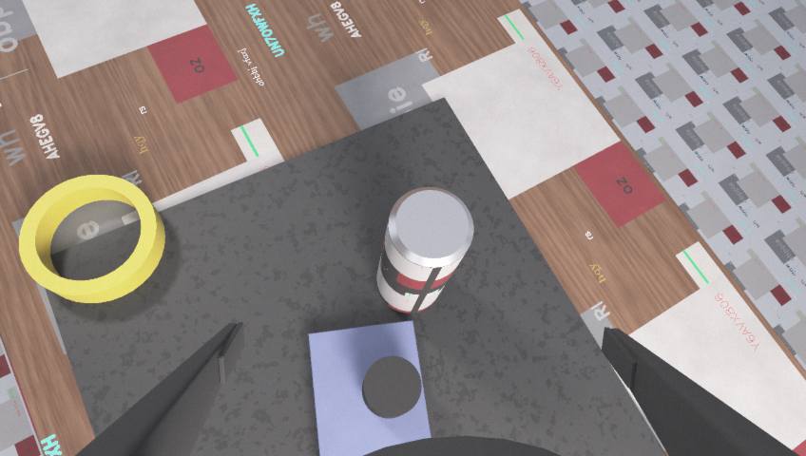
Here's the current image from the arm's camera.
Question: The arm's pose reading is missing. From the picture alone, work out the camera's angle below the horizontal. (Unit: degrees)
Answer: About 68 deg.

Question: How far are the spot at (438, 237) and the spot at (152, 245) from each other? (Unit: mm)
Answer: About 232 millimeters.

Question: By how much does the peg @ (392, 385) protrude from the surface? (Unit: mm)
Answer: About 33 millimeters.

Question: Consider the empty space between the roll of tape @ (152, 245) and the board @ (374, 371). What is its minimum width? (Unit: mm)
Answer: About 135 millimeters.

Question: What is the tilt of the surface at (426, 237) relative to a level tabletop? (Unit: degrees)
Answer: About 0 deg.

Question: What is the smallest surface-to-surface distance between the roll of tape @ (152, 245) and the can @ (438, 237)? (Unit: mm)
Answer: About 173 millimeters.

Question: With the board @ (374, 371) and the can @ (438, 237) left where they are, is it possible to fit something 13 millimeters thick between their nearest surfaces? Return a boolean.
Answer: False

